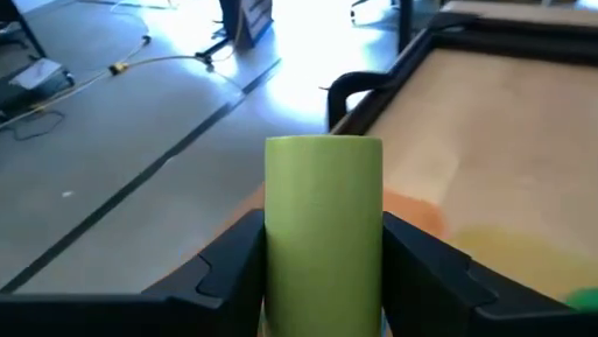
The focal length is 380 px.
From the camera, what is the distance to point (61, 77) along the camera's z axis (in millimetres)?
2624

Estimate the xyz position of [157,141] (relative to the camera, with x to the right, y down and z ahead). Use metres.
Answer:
(-0.769, -0.146, 2.006)

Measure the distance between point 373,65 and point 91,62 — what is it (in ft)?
7.308

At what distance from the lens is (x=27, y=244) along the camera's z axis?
5.095 ft

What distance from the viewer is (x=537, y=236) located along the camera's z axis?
30.1 cm

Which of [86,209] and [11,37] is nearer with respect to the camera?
[86,209]

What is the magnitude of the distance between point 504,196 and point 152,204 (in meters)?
1.552

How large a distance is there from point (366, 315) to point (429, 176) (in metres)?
0.294

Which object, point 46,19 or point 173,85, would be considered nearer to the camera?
point 173,85

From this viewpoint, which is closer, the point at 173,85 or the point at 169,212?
the point at 169,212

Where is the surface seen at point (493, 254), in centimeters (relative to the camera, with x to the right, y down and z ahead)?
(11.9, 5.3, 23.9)

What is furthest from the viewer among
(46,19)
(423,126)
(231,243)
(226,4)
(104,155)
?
(46,19)

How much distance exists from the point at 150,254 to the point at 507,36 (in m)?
1.350

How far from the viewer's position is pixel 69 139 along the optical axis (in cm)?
213.7

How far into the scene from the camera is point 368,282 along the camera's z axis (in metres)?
0.088

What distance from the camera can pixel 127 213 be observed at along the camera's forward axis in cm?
161.4

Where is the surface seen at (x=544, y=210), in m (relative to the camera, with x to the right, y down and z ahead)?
(0.199, 0.034, 0.318)

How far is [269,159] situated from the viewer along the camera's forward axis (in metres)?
0.091

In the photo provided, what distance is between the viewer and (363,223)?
87 millimetres

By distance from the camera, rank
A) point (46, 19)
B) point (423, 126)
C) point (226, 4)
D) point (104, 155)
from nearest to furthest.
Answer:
point (423, 126) → point (104, 155) → point (226, 4) → point (46, 19)

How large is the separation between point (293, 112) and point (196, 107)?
0.607m

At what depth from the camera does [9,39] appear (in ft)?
9.912

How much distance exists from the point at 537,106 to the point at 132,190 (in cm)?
168.6
